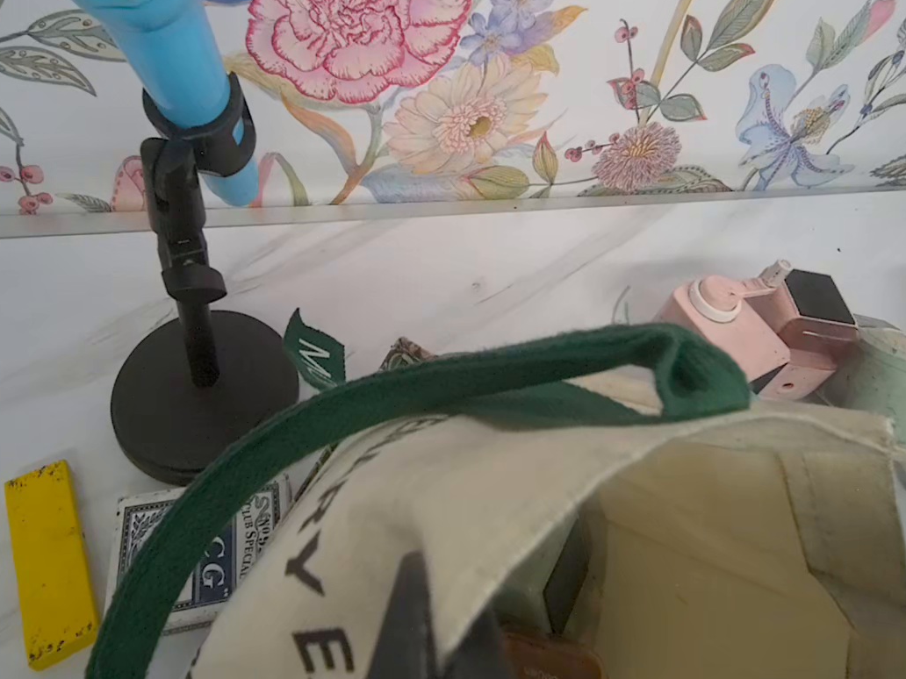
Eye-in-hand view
Depth check: which is nearer the camera, the yellow bar or the black stand?
Answer:
yellow bar
Figure out the length of the yellow bar. (Unit: cm)
Answer:
9.1
how far away is the black stand at (207, 375) from the yellow bar at (55, 590)
(Unit: cm)
Answer:
11.9
